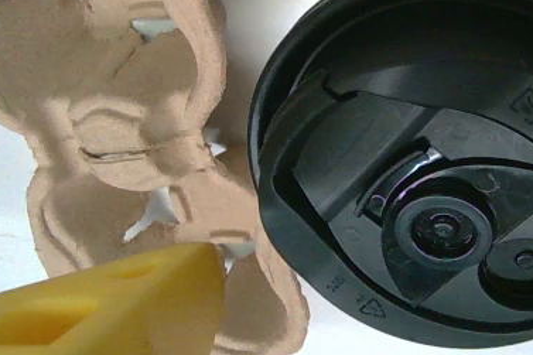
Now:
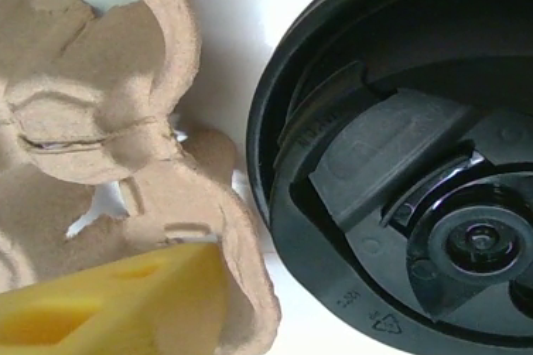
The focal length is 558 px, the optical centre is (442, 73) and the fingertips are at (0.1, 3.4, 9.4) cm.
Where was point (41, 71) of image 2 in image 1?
[97, 91]
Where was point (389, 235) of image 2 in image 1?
[365, 224]
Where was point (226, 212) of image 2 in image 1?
[255, 217]
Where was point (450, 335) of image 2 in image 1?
[429, 320]
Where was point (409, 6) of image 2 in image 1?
[372, 21]
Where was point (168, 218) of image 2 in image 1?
[213, 225]
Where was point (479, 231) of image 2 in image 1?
[441, 220]
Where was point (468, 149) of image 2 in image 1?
[424, 145]
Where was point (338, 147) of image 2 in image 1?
[313, 145]
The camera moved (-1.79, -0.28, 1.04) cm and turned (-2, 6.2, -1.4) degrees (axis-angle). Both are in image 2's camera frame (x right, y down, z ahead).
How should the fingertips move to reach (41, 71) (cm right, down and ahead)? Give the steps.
In image 1: (97, 91)
Lens distortion: small
With the camera's turn undone = (97, 91) rotated by (2, -6.2, 1.4) degrees = (7, 62)
Shift in x = 7 − 41 = -34 px
Pixels from centre = 7 − 442 = -435 px
Depth = (focal length × move right − pixels from centre × move ahead) / shift = (558 × (-1.79) − (-435) × 1.04) / (-34) = (-998.82 − (-452.4)) / (-34) = -546.42 / (-34) = 16.1 cm
Right of the camera = (x − centre x) × depth / focal length = (41 − 442) × 16.1 / 558 = -11.6 cm
Down from the camera = (y − centre y) × depth / focal length = (71 − 73) × 16.1 / 558 = -0.1 cm
Offset = (right, down, depth) − fingertips = (-11.6, -0.1, 16.1) − (0.1, 3.4, 9.4) = (-11.7, -3.5, 6.7) cm
Would closing now pinch that exact spot? no
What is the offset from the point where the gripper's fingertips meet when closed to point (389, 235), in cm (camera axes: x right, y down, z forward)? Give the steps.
In image 1: (365, 224)
Lens distortion: small
With the camera's turn undone = (365, 224) rotated by (2, -6.2, 1.4) degrees = (300, 204)
Shift in x = 300 − 389 = -89 px
Pixels from centre = 300 − 442 = -142 px
Depth = (focal length × move right − pixels from centre × move ahead) / shift = (558 × (-1.79) − (-142) × 1.04) / (-89) = (-998.82 − (-147.68)) / (-89) = -851.14 / (-89) = 9.6 cm
Right of the camera = (x − centre x) × depth / focal length = (389 − 442) × 9.6 / 558 = -0.9 cm
Down from the camera = (y − centre y) × depth / focal length = (235 − 73) × 9.6 / 558 = 2.8 cm
Offset = (right, down, depth) − fingertips = (-0.9, 2.8, 9.6) − (0.1, 3.4, 9.4) = (-1.0, -0.6, 0.2) cm
Would closing now pinch that exact spot? yes
